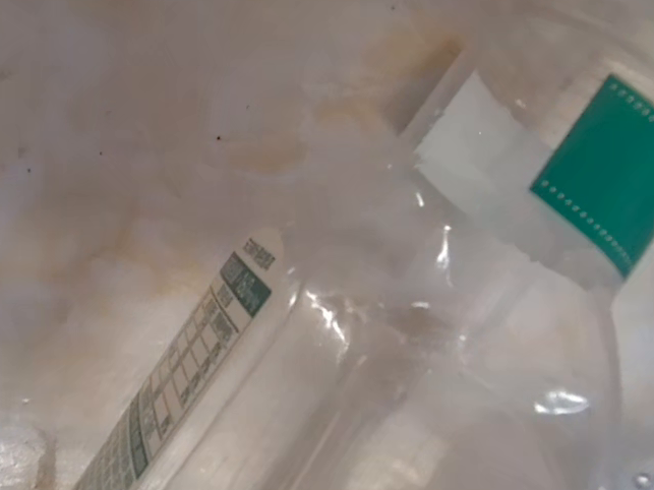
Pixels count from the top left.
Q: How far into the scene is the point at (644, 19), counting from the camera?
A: 10.4 cm
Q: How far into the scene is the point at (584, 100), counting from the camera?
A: 10.2 cm
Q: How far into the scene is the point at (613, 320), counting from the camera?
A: 15.5 cm
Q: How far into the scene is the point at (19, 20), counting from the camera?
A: 11.6 cm
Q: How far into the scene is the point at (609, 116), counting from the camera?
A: 10.1 cm
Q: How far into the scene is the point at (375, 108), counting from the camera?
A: 13.4 cm
